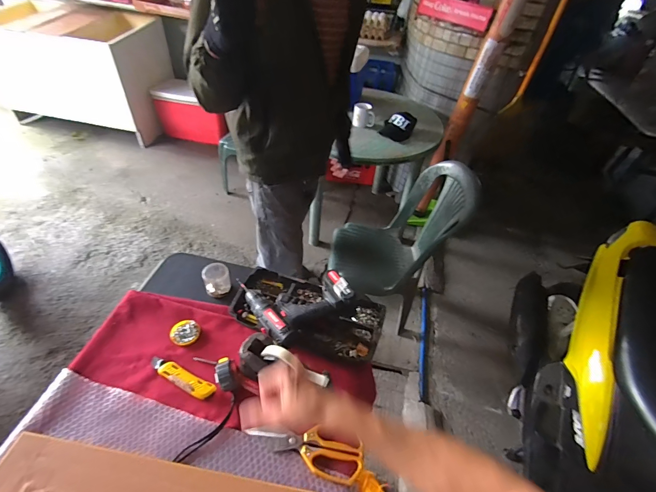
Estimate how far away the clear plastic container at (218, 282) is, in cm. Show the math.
Edge pixels: (216, 262), (216, 298)
True size ≈ 9.4 cm
Size in pixels = 298 − 262 = 36 px
Focal length ≈ 330 px
Distance from the camera = focal length × true size ÷ size in pixels = 330 × 9.4 ÷ 36 = 86.2 cm
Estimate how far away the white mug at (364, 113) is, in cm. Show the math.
Edge pixels: (362, 102), (362, 128)
True size ≈ 13.8 cm
Size in pixels = 128 − 102 = 26 px
Distance from the camera = focal length × true size ÷ size in pixels = 330 × 13.8 ÷ 26 = 175.2 cm
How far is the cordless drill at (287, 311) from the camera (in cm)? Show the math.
Edge pixels: (248, 308), (356, 296)
True size ≈ 26.5 cm
Size in pixels = √((356 − 248)² + (308 − 296)²) = 109 px
Distance from the camera = focal length × true size ÷ size in pixels = 330 × 26.5 ÷ 109 = 80.2 cm
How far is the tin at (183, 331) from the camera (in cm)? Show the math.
Edge pixels: (169, 333), (200, 333)
True size ≈ 7.4 cm
Size in pixels = 200 − 169 = 31 px
Distance from the camera = focal length × true size ÷ size in pixels = 330 × 7.4 ÷ 31 = 78.8 cm
